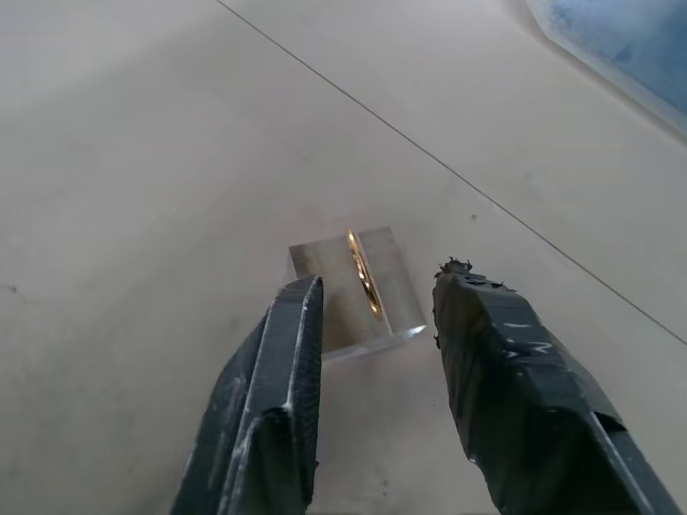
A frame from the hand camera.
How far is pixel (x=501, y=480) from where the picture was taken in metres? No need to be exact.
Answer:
It's roughly 0.07 metres from the lens.
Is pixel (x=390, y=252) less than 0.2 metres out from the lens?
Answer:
yes
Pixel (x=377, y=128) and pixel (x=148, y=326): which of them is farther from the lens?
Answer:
Pixel (x=377, y=128), I'd say.
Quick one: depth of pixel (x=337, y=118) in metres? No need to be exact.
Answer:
0.17 metres.
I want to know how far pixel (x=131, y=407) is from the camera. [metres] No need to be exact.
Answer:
Its depth is about 0.10 metres.
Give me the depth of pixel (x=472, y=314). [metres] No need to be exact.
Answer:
Around 0.08 metres.
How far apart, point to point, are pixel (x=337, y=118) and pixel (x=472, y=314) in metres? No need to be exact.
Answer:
Somewhere around 0.11 metres.
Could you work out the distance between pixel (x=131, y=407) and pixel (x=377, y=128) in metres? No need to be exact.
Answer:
The distance is about 0.13 metres.
